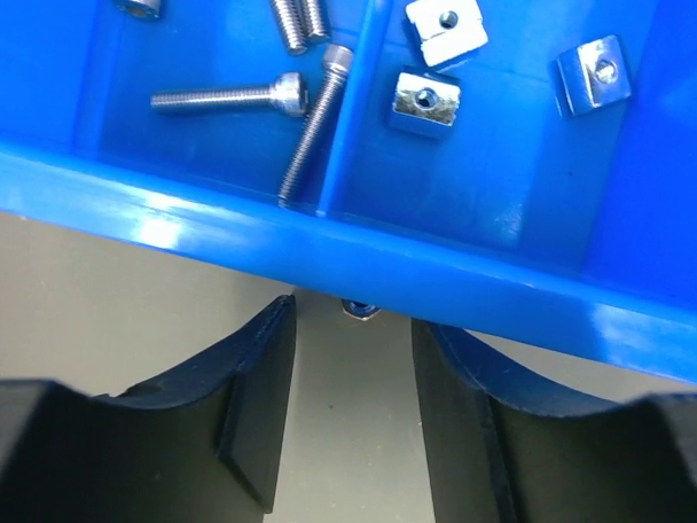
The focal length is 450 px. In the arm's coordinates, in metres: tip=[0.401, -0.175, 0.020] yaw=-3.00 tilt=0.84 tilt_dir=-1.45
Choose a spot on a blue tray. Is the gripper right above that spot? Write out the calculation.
Blue tray: pixel (538, 227)
Going straight down, the gripper lands at: (351, 306)
Gap right in the image ≈ 0.060 m
Gap up in the image ≈ 0.026 m
Image right, in the arm's axes = (cos(yaw), sin(yaw)) = (cos(-3.00), sin(-3.00)) = (-0.990, -0.141)
Image up, in the arm's axes = (-sin(yaw), cos(yaw)) = (0.141, -0.990)
Move = gap right × image right + gap up × image up = 0.060 × (-0.990, -0.141) + 0.026 × (0.141, -0.990) = (-0.056, -0.034) m
Goal = tip + move = (0.401, -0.175) + (-0.056, -0.034) = (0.345, -0.209) m
Length of the move = √((-0.056)² + (-0.034)²) = 0.066 m
Lined up (within 0.02 m)? 0.066 ≥ 0.02, so no
